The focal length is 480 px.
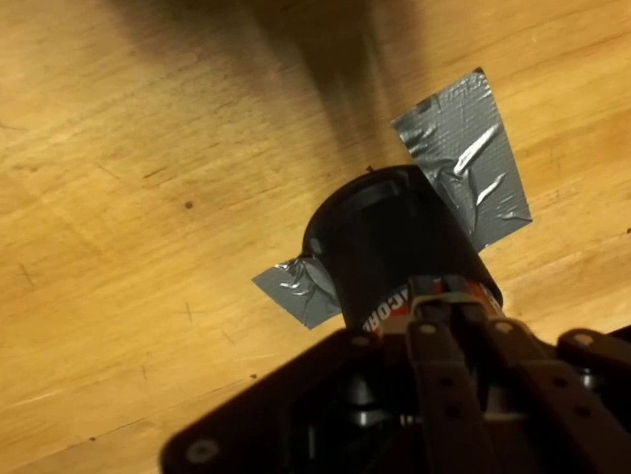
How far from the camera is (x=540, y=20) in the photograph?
0.205m

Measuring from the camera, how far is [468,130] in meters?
0.240

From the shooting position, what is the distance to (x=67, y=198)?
0.227m

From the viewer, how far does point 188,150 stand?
0.220m

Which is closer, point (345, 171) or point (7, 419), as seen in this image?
point (345, 171)

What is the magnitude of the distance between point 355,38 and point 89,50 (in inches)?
3.94

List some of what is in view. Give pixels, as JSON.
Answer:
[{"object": "rubber band", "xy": [450, 298]}]

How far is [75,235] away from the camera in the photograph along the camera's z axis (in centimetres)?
24.3

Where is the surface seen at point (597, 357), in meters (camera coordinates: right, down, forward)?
(0.064, 0.027, 0.105)

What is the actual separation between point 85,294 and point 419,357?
0.226m

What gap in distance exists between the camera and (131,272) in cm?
26.8

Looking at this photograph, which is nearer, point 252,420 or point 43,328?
point 252,420

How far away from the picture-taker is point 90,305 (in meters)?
0.281

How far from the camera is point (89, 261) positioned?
25.7cm

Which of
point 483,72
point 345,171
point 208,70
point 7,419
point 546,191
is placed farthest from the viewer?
point 7,419

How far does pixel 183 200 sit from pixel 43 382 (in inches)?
7.03

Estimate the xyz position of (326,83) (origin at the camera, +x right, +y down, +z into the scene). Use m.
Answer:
(0.005, -0.066, 0.209)

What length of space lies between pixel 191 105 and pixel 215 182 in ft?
0.136
